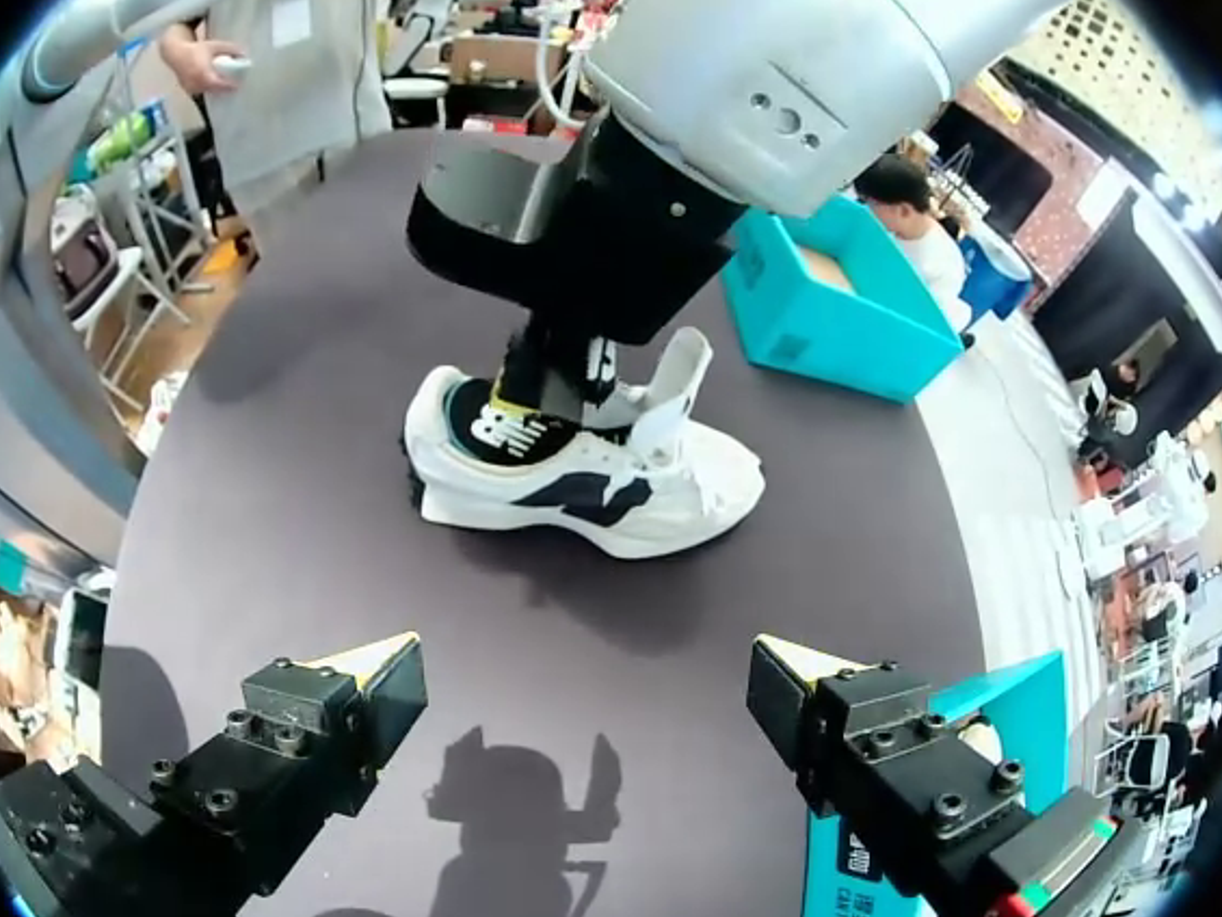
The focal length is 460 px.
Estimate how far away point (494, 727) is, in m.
0.284
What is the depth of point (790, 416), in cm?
48.7
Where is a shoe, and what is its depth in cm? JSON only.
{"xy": [641, 481], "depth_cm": 32.0}
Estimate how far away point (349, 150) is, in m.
0.630
